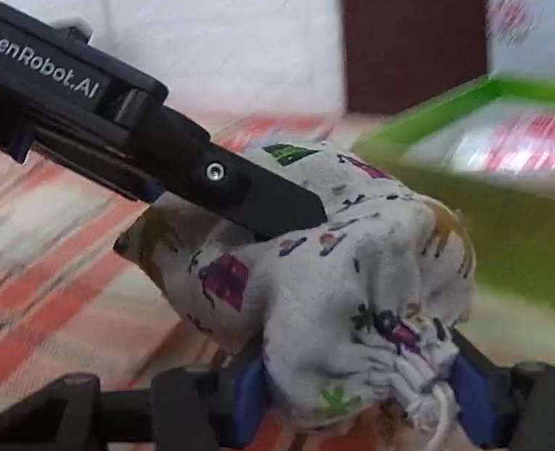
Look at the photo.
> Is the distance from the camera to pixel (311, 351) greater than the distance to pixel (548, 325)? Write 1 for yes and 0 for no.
0
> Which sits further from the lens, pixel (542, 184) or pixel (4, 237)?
pixel (4, 237)
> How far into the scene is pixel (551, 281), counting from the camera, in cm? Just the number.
24.0
